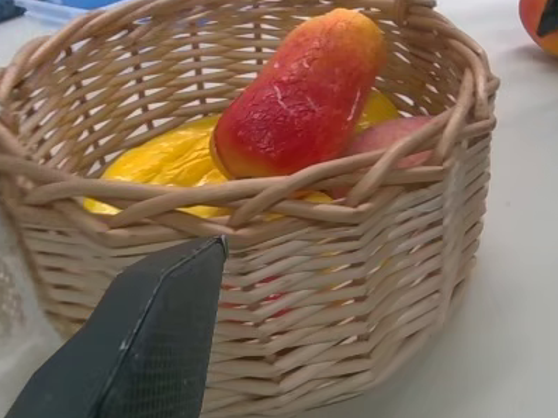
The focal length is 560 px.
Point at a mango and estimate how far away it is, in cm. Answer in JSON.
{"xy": [291, 121], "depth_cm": 21.2}
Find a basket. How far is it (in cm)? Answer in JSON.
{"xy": [339, 286], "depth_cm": 16.7}
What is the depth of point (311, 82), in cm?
22.2
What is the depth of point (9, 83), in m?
0.204
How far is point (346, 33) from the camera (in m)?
0.238
